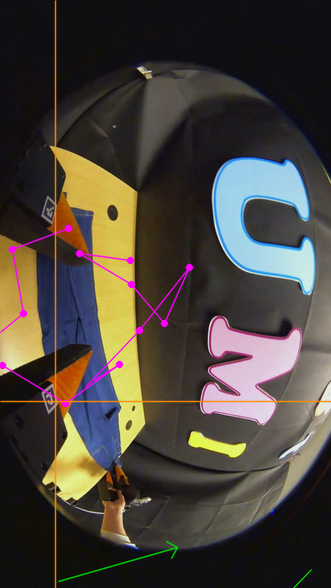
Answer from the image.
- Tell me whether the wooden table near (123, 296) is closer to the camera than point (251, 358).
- No.
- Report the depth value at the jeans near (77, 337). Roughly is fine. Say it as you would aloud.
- Three hundred twenty-six millimetres.
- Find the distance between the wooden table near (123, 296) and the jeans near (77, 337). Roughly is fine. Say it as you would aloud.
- Two hundred twelve millimetres.
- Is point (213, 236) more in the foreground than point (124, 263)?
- Yes.
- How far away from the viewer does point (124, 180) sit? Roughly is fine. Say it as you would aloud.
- Four hundred eighty-three millimetres.
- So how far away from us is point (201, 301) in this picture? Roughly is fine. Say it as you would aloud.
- Three hundred eighty-eight millimetres.
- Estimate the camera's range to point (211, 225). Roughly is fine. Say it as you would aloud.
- Three hundred forty-four millimetres.
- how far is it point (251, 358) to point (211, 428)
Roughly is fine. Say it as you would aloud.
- Three hundred twenty-nine millimetres.
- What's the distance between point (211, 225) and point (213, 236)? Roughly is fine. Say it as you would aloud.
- Twenty-six millimetres.
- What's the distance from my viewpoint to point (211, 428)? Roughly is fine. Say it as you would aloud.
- Four hundred ten millimetres.
